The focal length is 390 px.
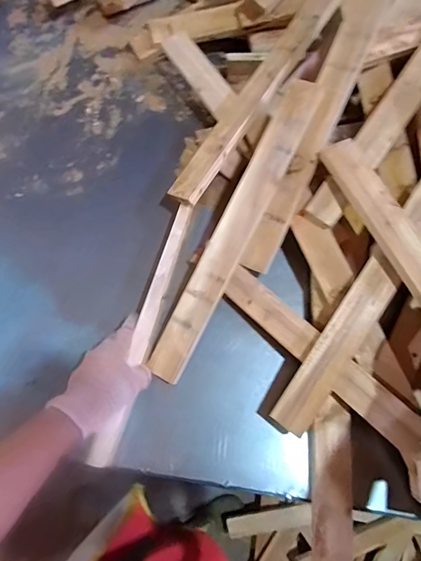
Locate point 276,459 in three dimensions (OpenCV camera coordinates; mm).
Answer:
(96, 259, 568)

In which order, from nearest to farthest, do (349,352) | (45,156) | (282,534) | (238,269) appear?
1. (349,352)
2. (238,269)
3. (45,156)
4. (282,534)

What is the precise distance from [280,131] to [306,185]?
90 millimetres

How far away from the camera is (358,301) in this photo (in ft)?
1.776

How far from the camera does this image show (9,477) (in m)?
0.382

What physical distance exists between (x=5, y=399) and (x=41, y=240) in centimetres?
25.8

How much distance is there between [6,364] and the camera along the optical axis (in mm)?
607

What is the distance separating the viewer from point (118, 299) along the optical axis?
0.634 m

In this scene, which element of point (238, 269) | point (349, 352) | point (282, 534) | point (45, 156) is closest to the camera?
point (349, 352)

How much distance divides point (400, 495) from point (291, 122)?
1.837ft

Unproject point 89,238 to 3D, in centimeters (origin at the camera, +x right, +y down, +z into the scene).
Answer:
(-20.7, -7.2, 66.2)

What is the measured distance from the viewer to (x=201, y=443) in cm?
57.7

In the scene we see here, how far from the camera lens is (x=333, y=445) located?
21.40 inches

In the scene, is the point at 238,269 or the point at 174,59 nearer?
the point at 238,269

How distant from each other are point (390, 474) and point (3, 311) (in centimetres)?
63.9

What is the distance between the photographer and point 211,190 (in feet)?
2.281

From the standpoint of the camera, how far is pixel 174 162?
71.5 cm

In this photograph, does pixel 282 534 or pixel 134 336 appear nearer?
pixel 134 336

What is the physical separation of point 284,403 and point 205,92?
1.819ft

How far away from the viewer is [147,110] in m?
0.760

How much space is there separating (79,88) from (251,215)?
48.4 cm

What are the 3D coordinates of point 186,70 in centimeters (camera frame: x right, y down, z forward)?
(-4.5, -40.0, 72.2)

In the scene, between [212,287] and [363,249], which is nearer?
[212,287]
